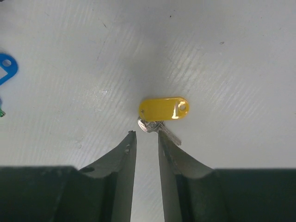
Judging from the image, how far is the yellow tag located at (x=163, y=108) from pixel (x=262, y=57), in cm?
Answer:
9.7 cm
The silver key located at (x=159, y=127) and pixel (x=215, y=36): which is further from the camera?
Answer:
The silver key located at (x=159, y=127)
What's the range from the camera to pixel (x=194, y=22), in cm?
Answer:
14.5 cm
